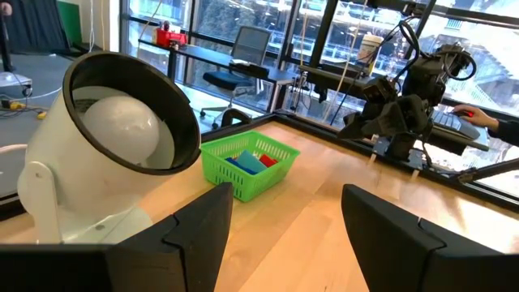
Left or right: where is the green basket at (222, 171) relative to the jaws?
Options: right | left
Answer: left
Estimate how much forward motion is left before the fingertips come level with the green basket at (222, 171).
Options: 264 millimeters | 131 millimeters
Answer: 264 millimeters
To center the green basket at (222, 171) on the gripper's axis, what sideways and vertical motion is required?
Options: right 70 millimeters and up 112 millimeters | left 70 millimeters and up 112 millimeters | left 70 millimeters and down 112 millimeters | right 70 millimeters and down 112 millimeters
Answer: left 70 millimeters and down 112 millimeters
